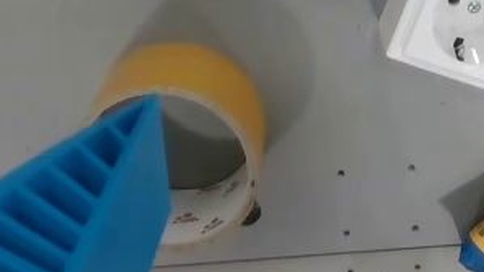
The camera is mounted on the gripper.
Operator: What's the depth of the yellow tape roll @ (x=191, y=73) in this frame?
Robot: It's about 0.438 m away.
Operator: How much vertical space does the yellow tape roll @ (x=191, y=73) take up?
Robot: It's 0.047 m tall.
